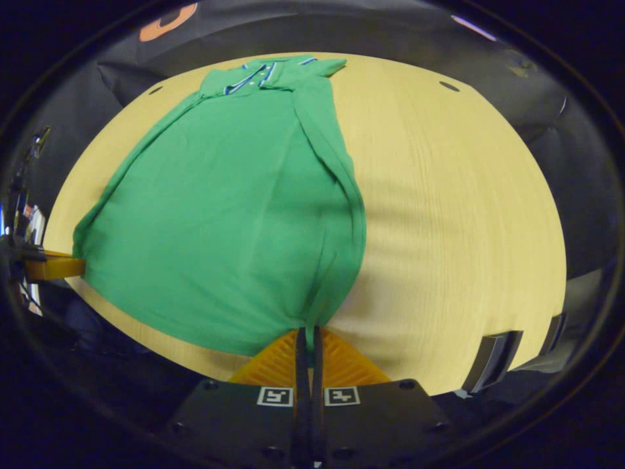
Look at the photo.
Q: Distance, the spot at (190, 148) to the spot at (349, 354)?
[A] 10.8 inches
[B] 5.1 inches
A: [A]
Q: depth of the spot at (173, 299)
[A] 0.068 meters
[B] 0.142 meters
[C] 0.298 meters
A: [B]
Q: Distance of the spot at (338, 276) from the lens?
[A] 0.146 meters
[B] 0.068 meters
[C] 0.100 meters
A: [A]
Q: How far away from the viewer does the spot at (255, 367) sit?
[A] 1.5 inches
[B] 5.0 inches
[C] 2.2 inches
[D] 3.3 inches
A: [D]
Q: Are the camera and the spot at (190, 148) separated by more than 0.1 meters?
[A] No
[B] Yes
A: [B]
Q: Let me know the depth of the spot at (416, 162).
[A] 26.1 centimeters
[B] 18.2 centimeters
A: [B]
